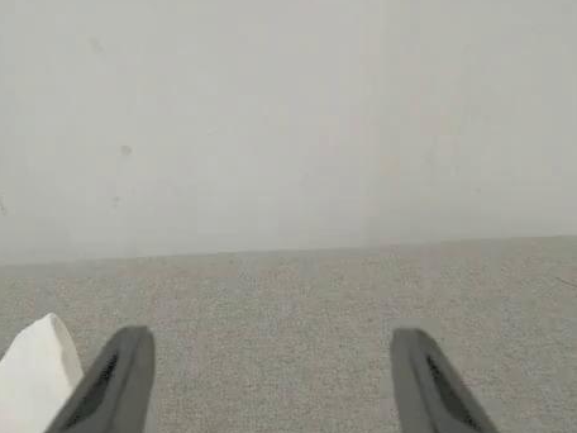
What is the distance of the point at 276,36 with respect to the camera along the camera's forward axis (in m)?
0.513

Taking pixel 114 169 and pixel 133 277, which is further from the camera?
pixel 114 169

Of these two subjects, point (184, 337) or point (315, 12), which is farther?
point (315, 12)

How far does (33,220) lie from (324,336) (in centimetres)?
35.4

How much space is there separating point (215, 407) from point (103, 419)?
223 mm

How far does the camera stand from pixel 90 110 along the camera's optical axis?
537mm

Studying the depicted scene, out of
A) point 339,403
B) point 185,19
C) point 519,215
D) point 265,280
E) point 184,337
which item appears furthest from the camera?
point 519,215

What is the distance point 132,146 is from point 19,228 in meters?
0.143

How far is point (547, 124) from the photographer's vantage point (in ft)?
1.832

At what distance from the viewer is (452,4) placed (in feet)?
1.665

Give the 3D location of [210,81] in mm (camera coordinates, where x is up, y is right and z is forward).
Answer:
(111, -65, 529)

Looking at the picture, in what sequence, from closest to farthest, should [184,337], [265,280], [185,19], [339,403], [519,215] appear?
[339,403] → [184,337] → [265,280] → [185,19] → [519,215]

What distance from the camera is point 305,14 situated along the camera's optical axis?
50.7cm

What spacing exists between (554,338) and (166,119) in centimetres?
35.4

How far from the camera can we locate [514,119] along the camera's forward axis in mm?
556

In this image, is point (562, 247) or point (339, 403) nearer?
point (339, 403)

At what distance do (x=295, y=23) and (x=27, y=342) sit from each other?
0.331 meters

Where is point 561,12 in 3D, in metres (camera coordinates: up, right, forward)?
(0.162, 0.217, 0.513)

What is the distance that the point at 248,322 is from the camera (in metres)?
0.369

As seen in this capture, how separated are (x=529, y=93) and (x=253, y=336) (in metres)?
0.341

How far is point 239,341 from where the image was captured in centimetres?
35.0

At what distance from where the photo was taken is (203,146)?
556mm

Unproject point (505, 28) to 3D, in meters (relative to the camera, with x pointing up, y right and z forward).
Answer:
(0.151, 0.174, 0.518)
